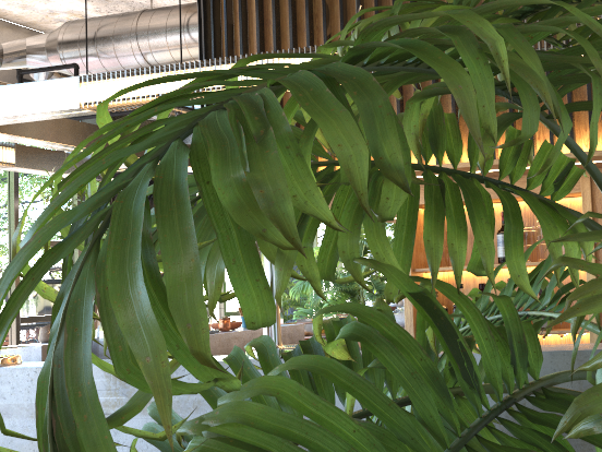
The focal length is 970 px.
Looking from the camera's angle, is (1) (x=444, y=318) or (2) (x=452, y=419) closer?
(2) (x=452, y=419)

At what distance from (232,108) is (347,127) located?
0.45 feet

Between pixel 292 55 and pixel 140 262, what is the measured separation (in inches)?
24.2

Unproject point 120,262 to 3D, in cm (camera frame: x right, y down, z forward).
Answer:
(-15, 3, 90)

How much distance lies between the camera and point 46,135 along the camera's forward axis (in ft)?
18.1

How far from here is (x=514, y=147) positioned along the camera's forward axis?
1.98 metres

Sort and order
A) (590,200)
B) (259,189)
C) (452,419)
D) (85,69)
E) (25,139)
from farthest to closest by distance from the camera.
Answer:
(85,69) → (25,139) → (590,200) → (452,419) → (259,189)

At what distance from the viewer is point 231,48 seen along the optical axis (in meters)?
5.58

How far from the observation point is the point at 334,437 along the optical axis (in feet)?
4.41

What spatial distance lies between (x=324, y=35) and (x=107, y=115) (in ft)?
13.3

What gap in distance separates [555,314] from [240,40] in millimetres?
3523

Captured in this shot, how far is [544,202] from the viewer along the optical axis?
5.87 feet

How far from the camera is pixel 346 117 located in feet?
3.13

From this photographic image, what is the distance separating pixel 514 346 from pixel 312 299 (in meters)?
13.2

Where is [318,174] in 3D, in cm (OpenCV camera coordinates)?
(3, -10, 181)

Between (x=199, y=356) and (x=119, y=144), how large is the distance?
1.19 ft

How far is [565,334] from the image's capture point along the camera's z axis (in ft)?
17.3

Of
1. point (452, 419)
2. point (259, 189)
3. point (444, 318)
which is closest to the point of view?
point (259, 189)

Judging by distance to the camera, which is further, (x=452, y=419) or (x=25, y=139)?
(x=25, y=139)

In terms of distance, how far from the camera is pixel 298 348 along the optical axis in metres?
2.03

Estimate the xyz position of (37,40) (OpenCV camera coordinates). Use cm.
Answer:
(-237, -170, 949)

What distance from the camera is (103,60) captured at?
9157mm

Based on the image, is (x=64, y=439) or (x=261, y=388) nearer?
(x=64, y=439)
